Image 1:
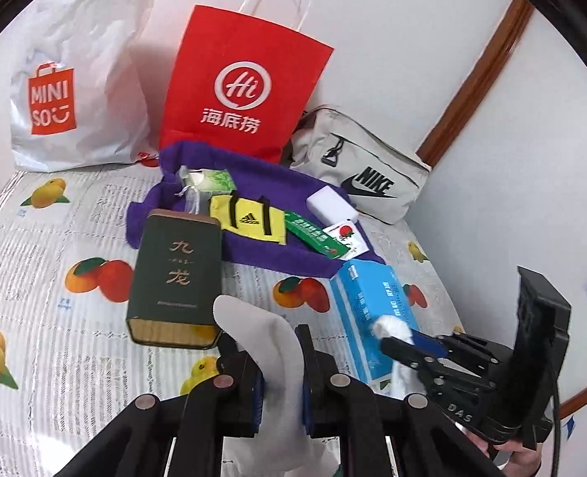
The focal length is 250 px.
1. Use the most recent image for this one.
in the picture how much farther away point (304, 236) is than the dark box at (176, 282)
17.9 cm.
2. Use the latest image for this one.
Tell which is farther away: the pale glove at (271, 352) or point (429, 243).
Point (429, 243).
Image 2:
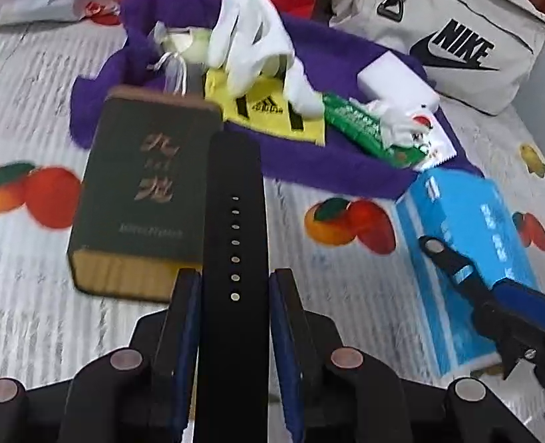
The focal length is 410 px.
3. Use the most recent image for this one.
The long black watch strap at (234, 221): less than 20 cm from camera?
Yes.
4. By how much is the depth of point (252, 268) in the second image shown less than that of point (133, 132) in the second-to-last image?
18.5 cm.
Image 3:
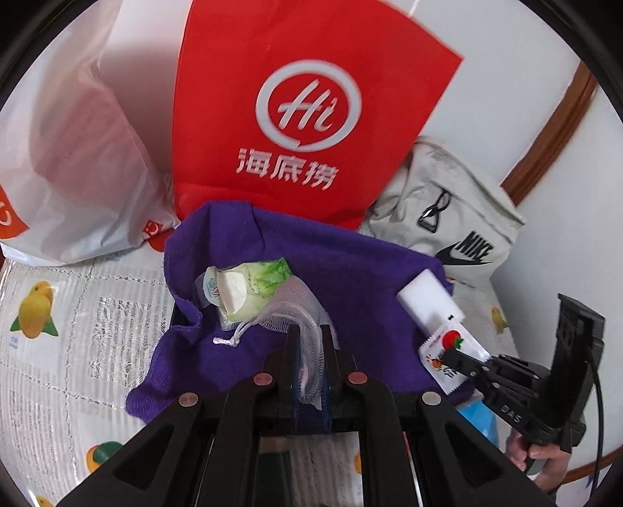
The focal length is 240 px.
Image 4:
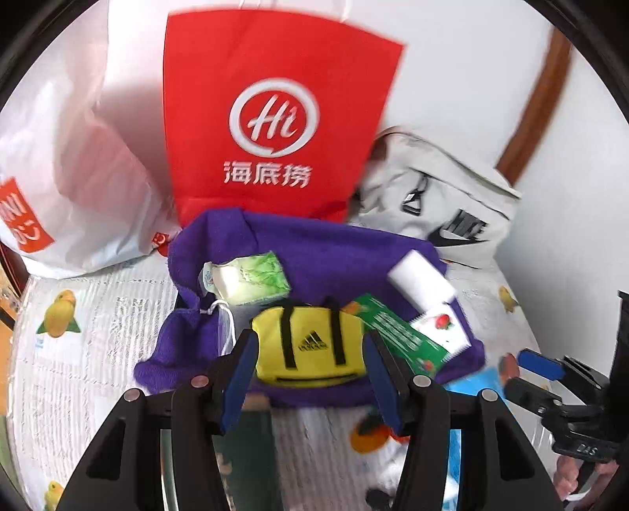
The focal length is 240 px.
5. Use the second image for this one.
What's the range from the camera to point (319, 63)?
43.4 cm.
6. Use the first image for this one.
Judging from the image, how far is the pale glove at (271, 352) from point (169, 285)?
13.1 cm.
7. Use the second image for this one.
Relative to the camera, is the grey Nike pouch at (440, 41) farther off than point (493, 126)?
No.
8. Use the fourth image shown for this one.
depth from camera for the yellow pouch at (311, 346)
21.5 cm.
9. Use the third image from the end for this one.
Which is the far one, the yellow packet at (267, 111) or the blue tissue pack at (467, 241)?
The yellow packet.
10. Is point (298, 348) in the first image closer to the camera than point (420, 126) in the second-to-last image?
Yes.
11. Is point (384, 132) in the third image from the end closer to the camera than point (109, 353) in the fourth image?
No.
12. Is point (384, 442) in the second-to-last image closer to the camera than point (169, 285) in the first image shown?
Yes.
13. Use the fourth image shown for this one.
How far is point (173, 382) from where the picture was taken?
14.3 cm.
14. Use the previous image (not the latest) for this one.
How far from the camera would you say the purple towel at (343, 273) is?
28.4 cm.
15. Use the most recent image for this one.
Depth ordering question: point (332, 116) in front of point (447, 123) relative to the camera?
Yes.
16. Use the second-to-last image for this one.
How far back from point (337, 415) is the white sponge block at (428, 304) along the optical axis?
19.2 cm.
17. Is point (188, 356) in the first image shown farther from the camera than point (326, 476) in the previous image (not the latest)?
Yes.
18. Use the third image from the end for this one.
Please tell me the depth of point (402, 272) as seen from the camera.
31.9 cm.
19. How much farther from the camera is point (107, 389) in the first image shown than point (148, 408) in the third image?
3.8 cm.
